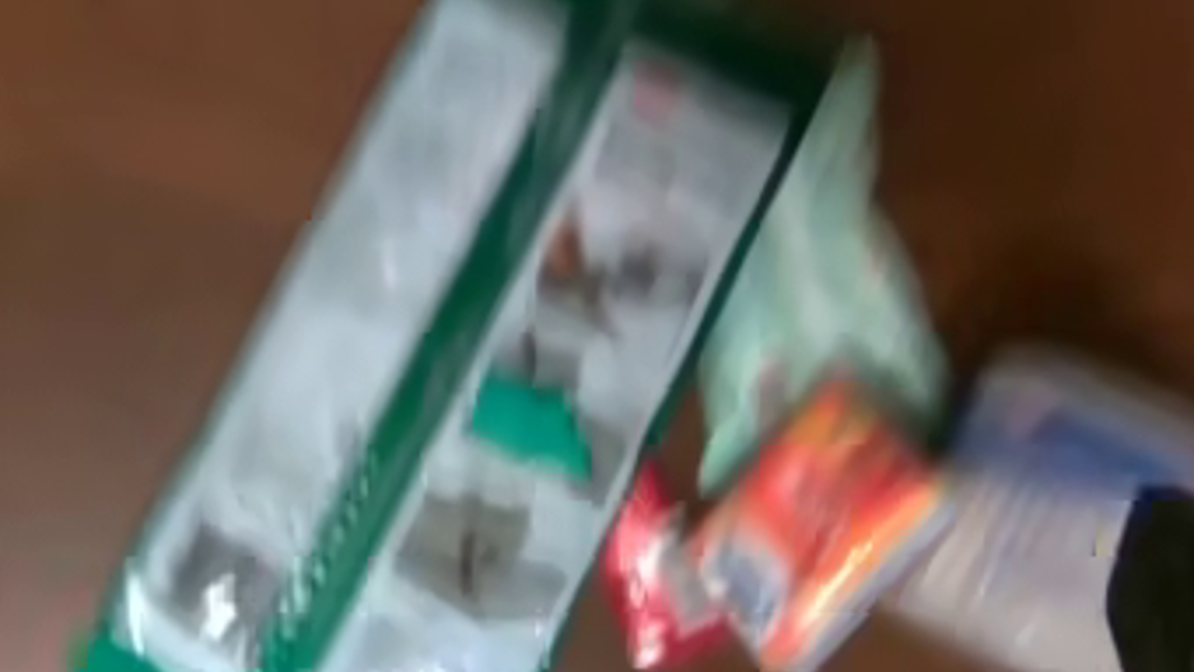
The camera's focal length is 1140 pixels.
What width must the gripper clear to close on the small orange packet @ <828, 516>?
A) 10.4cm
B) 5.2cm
B) 5.2cm
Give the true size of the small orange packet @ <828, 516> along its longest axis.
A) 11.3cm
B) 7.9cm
B) 7.9cm
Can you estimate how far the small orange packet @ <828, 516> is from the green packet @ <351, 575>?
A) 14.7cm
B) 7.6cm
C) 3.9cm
A) 14.7cm
